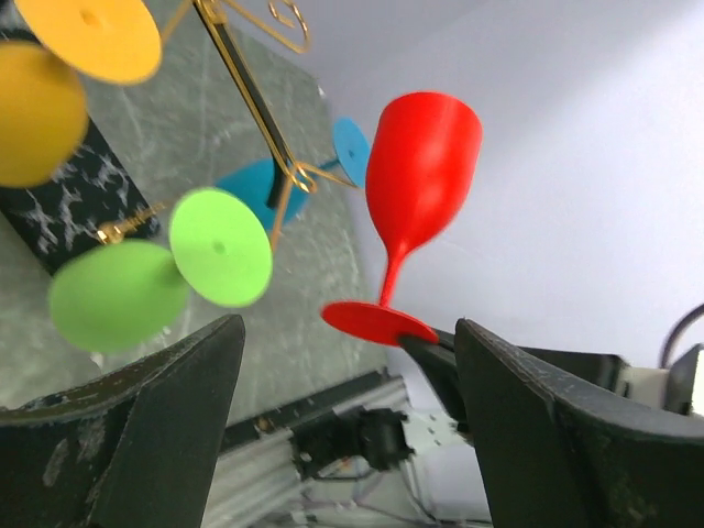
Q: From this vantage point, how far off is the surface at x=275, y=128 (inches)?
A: 14 inches, roughly.
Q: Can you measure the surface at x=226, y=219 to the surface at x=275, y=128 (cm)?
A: About 11 centimeters apart.
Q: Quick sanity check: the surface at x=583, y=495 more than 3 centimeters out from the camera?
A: Yes.
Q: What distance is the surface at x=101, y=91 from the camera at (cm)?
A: It's 55 centimeters away.
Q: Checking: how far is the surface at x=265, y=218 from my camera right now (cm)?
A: The depth is 48 centimeters.
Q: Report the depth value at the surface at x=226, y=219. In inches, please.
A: The surface at x=226, y=219 sits about 11 inches away.
